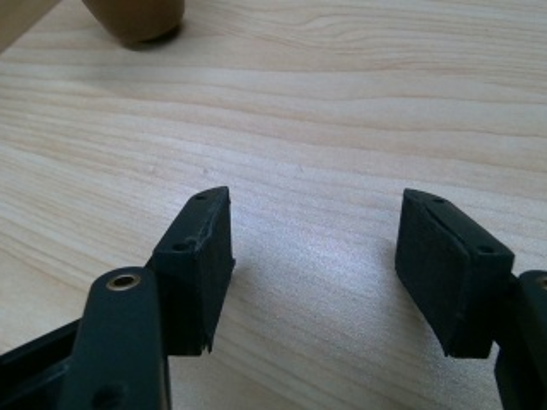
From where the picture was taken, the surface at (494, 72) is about 14.3 centimeters away.
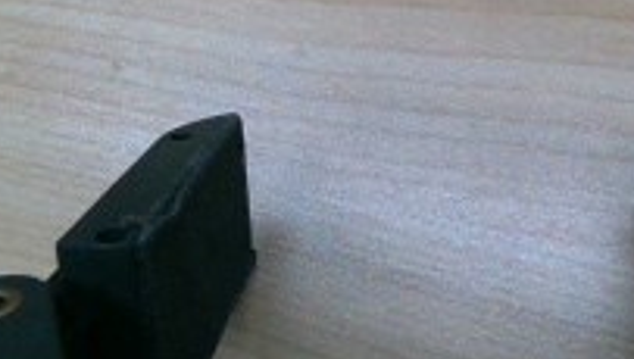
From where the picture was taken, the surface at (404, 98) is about 11.7 centimeters away.
